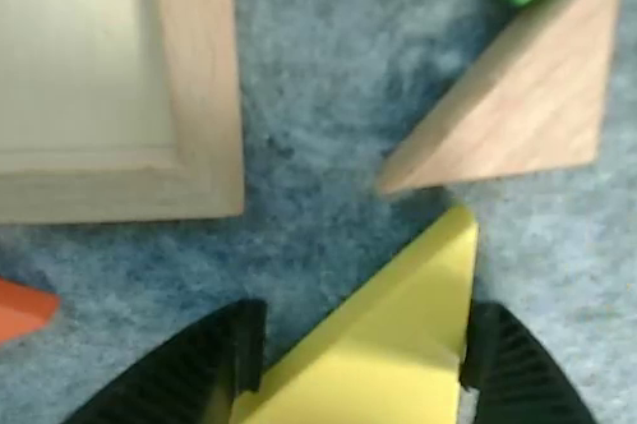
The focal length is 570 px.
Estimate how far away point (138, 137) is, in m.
0.090
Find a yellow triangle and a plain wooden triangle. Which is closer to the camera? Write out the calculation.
Yellow triangle: pixel (354, 413), depth ≈ 11.7 cm
Plain wooden triangle: pixel (525, 111), depth ≈ 8.6 cm
Depths: 8.6 < 11.7
Closer: plain wooden triangle
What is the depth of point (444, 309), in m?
0.105
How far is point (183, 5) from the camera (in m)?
0.076
